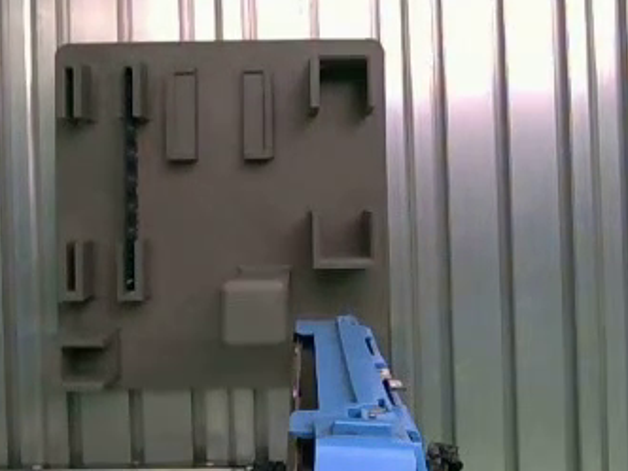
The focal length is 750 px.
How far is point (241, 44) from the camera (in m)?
0.465
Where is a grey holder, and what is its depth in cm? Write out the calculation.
Location: (222, 216)
Edge pixels: (219, 44), (223, 387)
Apparent size = √((223 − 219)² + (387 − 44)²) = 343 px
Real size ≈ 21.3 cm
Depth = focal length × real size / apparent size = 750 × 21.3 / 343 = 46.6 cm
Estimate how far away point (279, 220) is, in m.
0.464
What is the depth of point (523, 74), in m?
0.475
